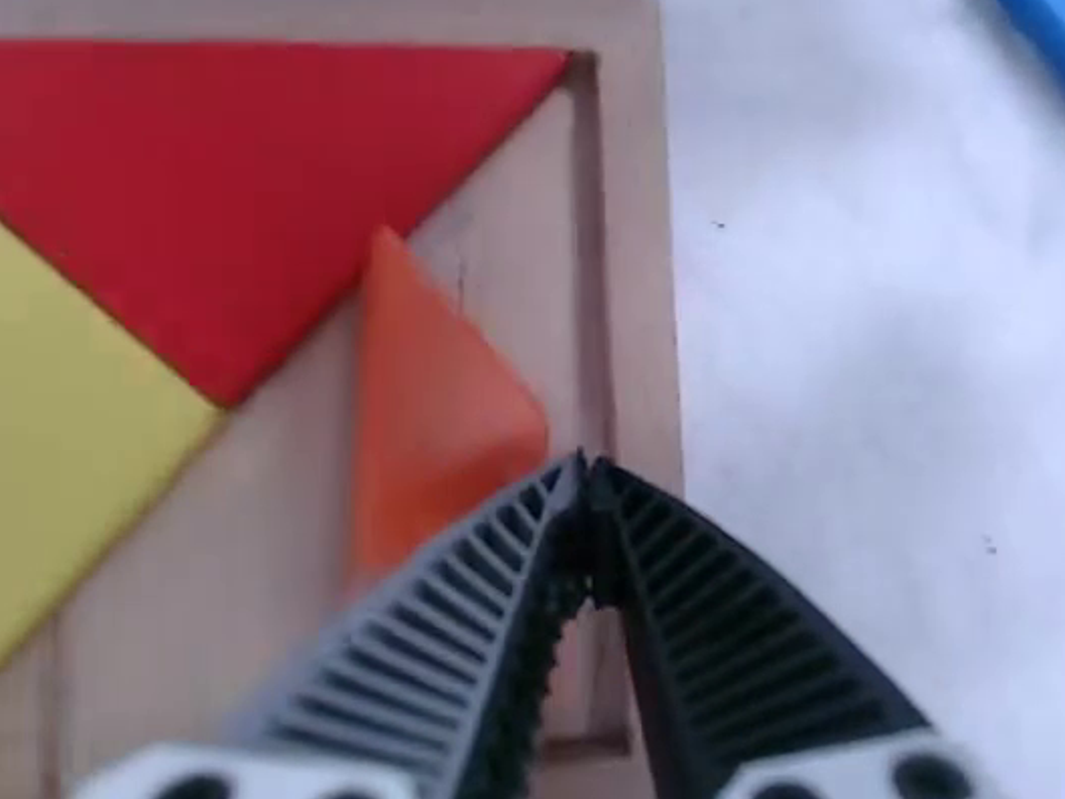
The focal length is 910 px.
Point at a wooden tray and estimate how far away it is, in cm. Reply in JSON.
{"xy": [549, 245], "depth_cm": 13.7}
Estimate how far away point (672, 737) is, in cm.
8.3
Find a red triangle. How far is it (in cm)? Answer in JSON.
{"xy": [208, 188], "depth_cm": 12.4}
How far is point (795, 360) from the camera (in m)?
0.143
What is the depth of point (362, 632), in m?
0.091
